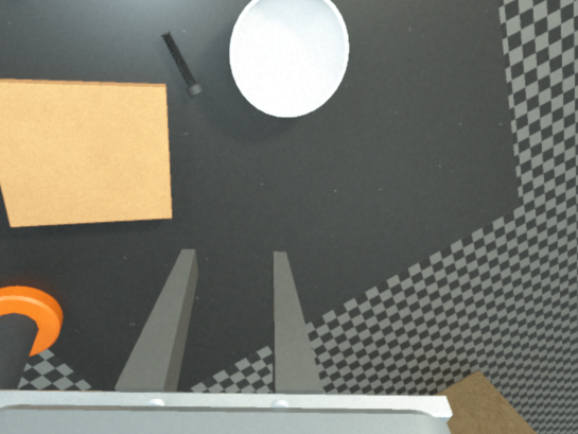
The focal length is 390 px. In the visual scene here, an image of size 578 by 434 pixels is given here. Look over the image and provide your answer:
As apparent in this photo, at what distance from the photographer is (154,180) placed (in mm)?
397

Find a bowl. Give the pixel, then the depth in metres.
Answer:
(289,50), 0.397 metres

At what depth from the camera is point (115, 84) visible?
1.166 ft

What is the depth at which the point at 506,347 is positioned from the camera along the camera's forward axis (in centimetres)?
235.3

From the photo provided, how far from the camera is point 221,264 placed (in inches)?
19.51

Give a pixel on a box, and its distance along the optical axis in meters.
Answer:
(79,150), 0.361 meters

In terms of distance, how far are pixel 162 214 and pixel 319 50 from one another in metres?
0.240

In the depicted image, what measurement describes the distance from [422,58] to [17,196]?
45.4cm

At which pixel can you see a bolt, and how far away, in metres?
(182, 66), 0.366 metres

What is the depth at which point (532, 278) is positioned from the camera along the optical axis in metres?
2.128

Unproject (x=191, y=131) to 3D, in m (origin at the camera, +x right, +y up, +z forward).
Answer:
(-0.104, 0.092, 0.408)

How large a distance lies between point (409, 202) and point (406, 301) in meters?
1.500

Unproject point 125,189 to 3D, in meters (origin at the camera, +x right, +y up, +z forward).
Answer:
(-0.168, 0.029, 0.392)

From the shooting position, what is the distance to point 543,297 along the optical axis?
2.235 meters

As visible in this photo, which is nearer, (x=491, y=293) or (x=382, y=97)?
(x=382, y=97)

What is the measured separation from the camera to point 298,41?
0.396 metres

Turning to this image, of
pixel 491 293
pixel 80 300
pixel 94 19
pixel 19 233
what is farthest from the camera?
pixel 491 293

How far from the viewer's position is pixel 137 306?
1.596 ft

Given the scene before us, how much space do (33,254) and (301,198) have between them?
311 mm
